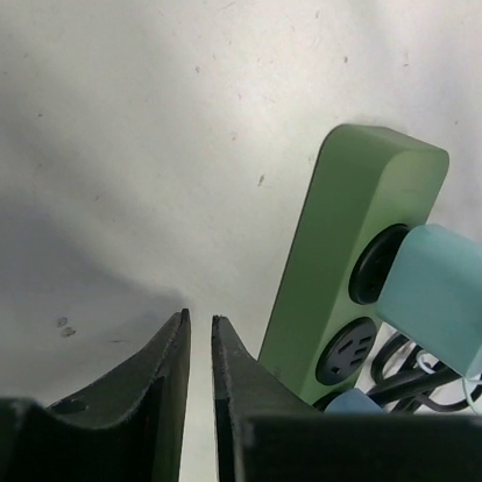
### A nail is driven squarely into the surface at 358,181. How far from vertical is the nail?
85 degrees

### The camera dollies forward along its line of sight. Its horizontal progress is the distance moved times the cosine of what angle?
42 degrees

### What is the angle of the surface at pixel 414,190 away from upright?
89 degrees

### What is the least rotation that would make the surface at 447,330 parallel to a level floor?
89 degrees

